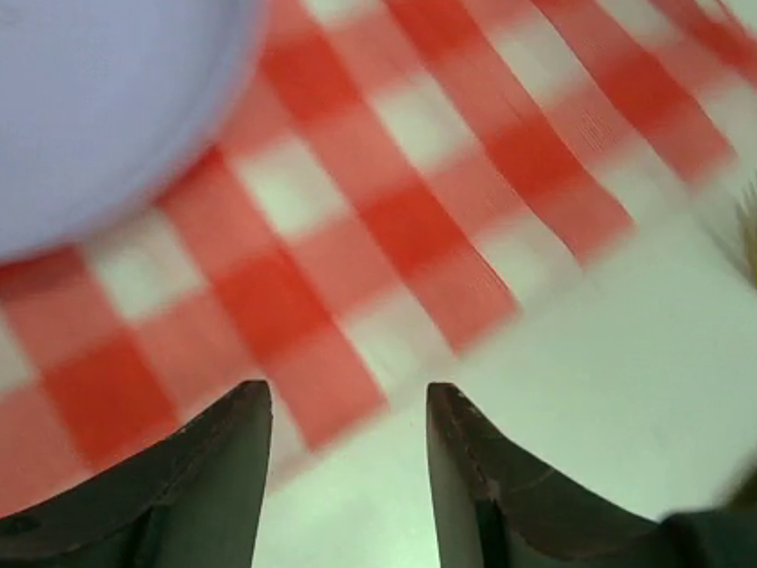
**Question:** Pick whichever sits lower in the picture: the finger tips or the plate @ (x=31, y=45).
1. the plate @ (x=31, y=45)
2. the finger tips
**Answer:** 2

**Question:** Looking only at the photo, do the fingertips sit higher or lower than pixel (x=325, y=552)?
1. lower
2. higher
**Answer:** 2

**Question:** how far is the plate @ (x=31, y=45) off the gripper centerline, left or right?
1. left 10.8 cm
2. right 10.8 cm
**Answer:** 1

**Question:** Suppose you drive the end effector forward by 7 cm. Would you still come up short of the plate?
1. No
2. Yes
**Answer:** 2

